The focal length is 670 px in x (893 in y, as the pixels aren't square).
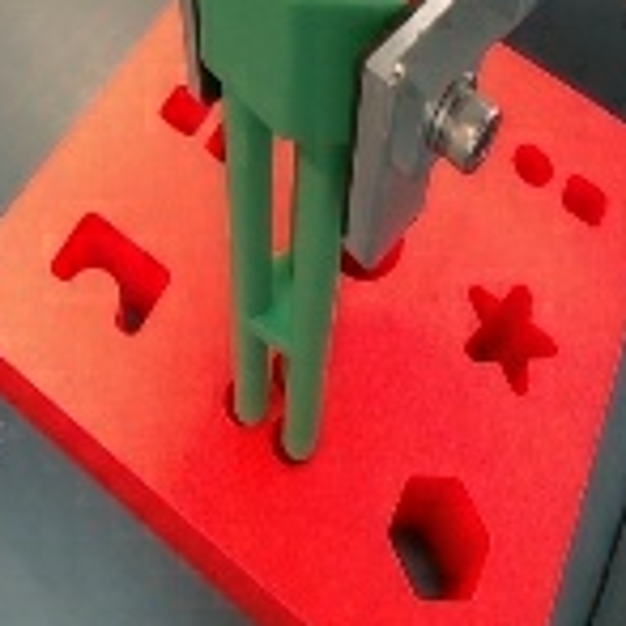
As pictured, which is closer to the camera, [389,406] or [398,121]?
[398,121]

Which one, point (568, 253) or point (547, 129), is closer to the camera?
point (568, 253)

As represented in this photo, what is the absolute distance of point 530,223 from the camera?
29.3cm

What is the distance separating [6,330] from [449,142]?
190mm

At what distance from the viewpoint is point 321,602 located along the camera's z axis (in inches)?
8.76

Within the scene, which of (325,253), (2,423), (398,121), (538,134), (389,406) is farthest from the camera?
(538,134)

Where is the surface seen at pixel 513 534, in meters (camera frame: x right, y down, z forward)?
(0.070, 0.058, 0.241)

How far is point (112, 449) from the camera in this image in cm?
22.9

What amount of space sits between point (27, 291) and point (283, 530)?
0.383ft

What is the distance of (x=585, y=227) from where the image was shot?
0.971ft

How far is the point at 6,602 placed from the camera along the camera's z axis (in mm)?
253

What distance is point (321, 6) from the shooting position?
11.0 centimetres

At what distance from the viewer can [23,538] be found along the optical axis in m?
0.262

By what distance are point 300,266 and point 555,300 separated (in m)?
0.155

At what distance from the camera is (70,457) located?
0.904ft

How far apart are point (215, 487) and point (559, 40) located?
27.8 centimetres

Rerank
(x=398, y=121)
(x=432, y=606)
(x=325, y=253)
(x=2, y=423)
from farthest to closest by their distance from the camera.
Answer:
(x=2, y=423)
(x=432, y=606)
(x=325, y=253)
(x=398, y=121)

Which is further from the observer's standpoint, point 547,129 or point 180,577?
point 547,129

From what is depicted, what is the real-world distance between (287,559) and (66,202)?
137 millimetres

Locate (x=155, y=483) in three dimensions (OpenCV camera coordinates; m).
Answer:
(-0.054, 0.044, 0.228)

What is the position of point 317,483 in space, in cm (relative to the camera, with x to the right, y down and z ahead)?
(0.1, 4.5, 23.7)

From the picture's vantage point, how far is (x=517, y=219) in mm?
293

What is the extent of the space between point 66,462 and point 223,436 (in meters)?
0.082
